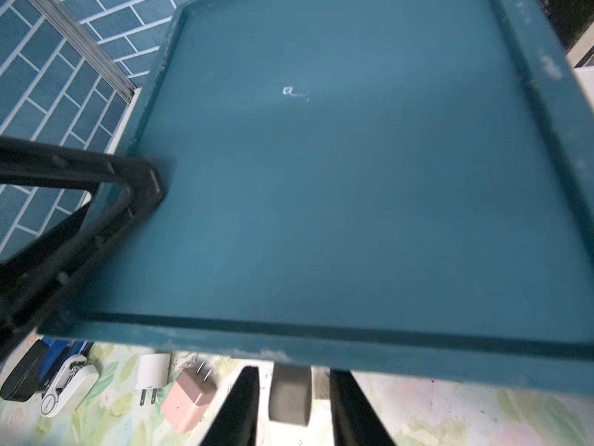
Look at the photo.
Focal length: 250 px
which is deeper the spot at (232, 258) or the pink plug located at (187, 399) It's the pink plug located at (187, 399).
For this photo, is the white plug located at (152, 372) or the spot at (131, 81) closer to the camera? The white plug located at (152, 372), it seems.
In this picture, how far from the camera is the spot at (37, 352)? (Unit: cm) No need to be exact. I'd estimate 30 cm.
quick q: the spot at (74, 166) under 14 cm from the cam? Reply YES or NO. YES
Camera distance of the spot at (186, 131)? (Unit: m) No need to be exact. The camera is 0.12 m from the spot at (186, 131).
